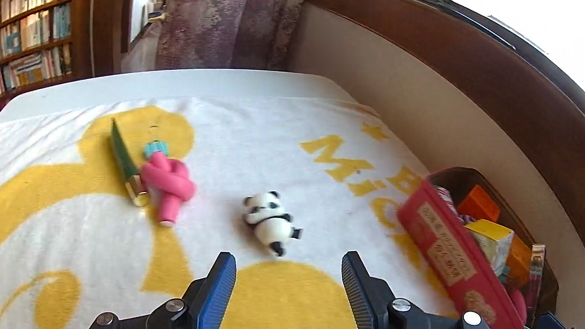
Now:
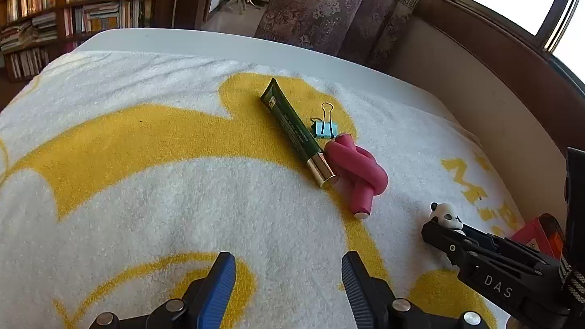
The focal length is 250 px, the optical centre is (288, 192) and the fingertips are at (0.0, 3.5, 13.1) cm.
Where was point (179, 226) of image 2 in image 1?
[41, 255]
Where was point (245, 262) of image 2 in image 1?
[75, 275]
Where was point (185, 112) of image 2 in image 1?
[53, 167]
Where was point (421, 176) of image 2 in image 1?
[263, 167]
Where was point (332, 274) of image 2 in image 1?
[136, 278]
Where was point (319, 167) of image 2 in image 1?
[134, 189]
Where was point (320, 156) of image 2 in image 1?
[135, 179]
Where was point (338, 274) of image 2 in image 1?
[141, 278]
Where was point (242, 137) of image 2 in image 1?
[87, 178]
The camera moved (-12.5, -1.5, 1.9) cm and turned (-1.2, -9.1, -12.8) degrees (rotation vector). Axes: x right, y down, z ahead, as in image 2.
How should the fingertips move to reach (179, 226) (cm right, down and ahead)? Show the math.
In image 1: (41, 255)
Lens distortion: too large to triangulate
Depth: about 13.8 cm
Right of the camera: about -6.5 cm
Down from the camera: about 2.1 cm
From the fingertips = (right, down, depth) - fingertips = (-6.5, 2.1, 13.8) - (0.0, 3.5, 13.1) = (-6.5, -1.4, 0.7) cm
Would the fingertips close on that exact spot? no
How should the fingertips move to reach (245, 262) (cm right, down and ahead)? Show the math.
In image 1: (75, 275)
Lens distortion: too large to triangulate
Depth: about 13.8 cm
Right of the camera: about -2.5 cm
Down from the camera: about 4.0 cm
From the fingertips = (right, down, depth) - fingertips = (-2.5, 4.0, 13.8) - (0.0, 3.5, 13.1) = (-2.5, 0.5, 0.7) cm
Would the fingertips close on that exact spot? maybe
